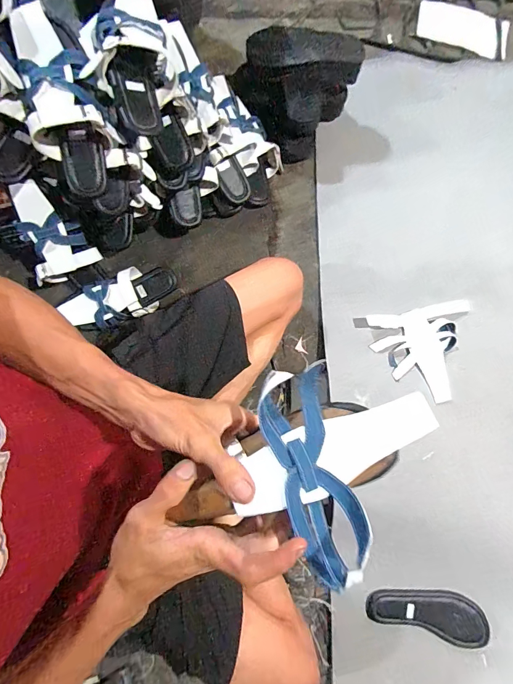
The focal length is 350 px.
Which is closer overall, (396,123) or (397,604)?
(397,604)

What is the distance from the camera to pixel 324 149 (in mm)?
795

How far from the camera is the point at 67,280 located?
0.671m

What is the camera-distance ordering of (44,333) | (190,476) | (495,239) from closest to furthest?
(190,476), (44,333), (495,239)

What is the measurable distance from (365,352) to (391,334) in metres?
0.067

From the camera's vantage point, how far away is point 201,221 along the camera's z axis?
2.365 ft

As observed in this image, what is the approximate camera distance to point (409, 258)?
779 millimetres

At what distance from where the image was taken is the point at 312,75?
2.334 feet

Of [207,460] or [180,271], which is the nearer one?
[207,460]

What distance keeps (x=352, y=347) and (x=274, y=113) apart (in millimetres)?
528

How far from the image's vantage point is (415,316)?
0.740m

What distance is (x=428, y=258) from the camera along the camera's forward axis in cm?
78.1

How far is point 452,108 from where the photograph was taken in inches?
33.36

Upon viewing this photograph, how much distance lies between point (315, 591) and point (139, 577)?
50.7cm

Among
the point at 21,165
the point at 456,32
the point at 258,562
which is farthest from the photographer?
the point at 456,32

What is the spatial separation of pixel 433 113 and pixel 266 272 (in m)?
0.631

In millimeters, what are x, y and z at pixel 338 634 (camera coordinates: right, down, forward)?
(151, 538, 645)

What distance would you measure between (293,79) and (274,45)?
0.068m

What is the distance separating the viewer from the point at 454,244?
0.795 metres

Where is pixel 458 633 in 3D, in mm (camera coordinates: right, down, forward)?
(372, 536, 645)

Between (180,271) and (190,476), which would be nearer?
(190,476)

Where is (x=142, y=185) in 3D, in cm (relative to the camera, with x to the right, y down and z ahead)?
(-20.1, -27.8, 62.0)

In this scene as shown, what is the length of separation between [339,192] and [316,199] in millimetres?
57
